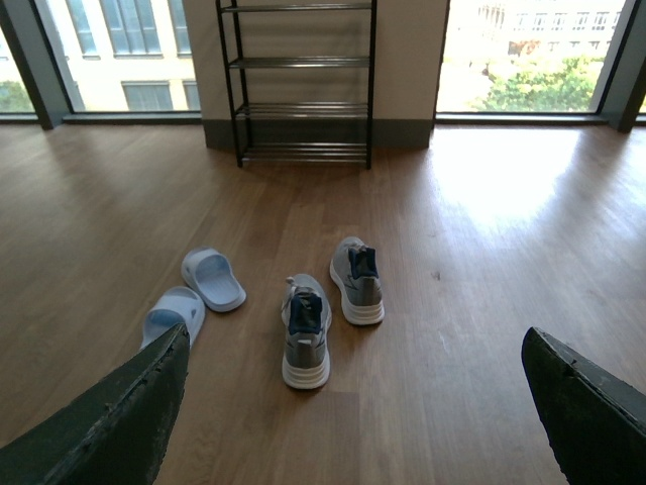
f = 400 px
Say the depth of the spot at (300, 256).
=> 103.2 centimetres
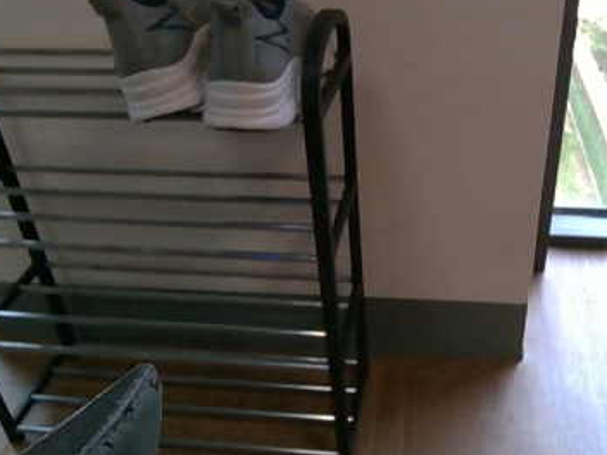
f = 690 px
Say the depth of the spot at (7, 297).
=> 93.5 centimetres
